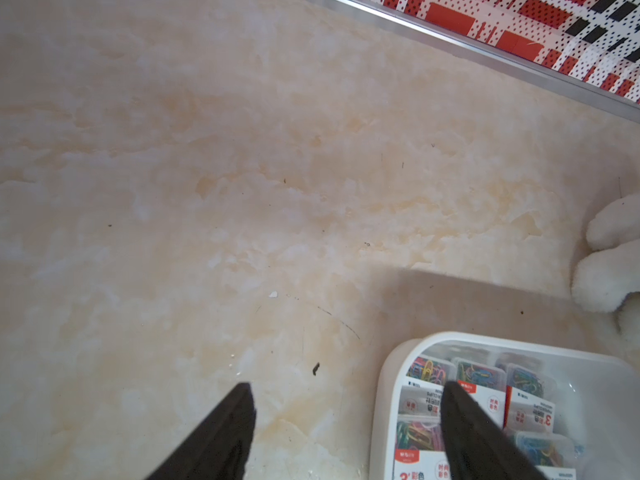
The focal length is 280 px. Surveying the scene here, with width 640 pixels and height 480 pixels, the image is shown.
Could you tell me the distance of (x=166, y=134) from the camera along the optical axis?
26.8 centimetres

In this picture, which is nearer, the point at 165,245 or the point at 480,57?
the point at 165,245

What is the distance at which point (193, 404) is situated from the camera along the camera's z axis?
0.743ft

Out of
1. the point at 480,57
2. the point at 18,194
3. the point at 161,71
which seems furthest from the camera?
the point at 480,57

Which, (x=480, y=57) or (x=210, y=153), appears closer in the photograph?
(x=210, y=153)

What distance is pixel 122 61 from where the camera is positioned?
27.7 centimetres

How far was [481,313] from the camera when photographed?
275 millimetres

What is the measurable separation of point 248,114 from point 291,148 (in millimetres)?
52

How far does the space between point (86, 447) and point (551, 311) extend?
1.421 ft

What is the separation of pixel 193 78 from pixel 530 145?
0.396 m

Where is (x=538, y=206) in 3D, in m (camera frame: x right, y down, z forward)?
(0.266, -0.039, 0.315)

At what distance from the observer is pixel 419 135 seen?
31.1 centimetres

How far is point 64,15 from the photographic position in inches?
10.95

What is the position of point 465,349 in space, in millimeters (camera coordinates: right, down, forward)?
(129, 91, 236)

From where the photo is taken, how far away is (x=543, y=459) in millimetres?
206

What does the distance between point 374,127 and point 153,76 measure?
220 mm

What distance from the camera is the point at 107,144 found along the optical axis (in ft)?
0.849

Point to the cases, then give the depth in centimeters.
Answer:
(421,406), 22.0 centimeters
